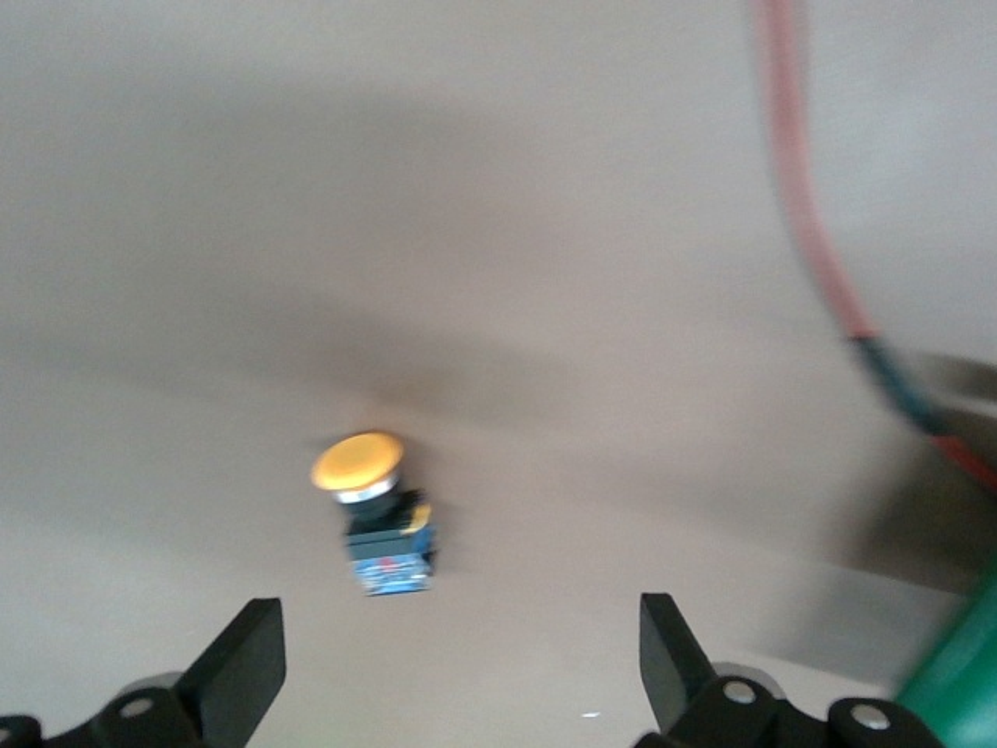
camera to the yellow button at (362, 460) distance pls
[a] 11 inches
[b] 52 inches
[c] 24 inches
[d] 113 inches
Answer:
a
Does the robot need to move its hand up or down, as its camera sees things, to point at the yellow button at (362, 460)?
[a] up
[b] down
Answer:
a
sideways offset the yellow button at (362, 460) vs gripper
[a] right by 2 inches
[b] left by 2 inches
Answer:
b
